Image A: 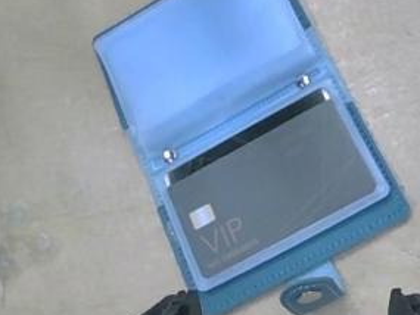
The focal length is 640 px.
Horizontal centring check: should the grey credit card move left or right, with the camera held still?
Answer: left
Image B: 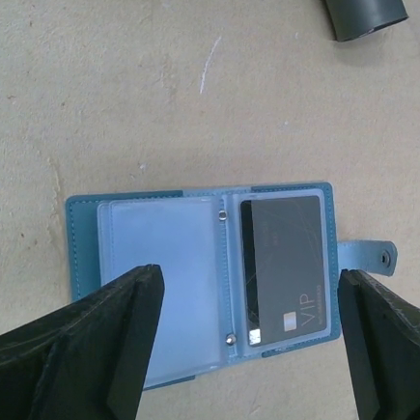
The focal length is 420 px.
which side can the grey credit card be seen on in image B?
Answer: right
